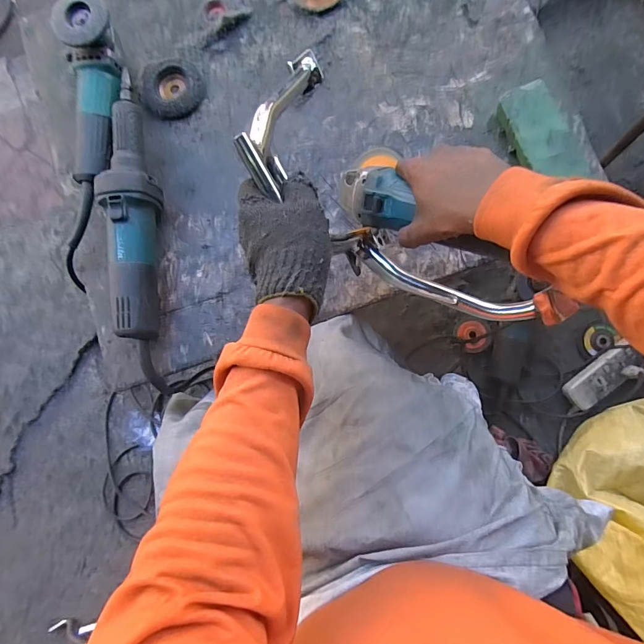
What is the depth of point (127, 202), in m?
0.521
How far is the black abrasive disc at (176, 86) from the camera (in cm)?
59.7
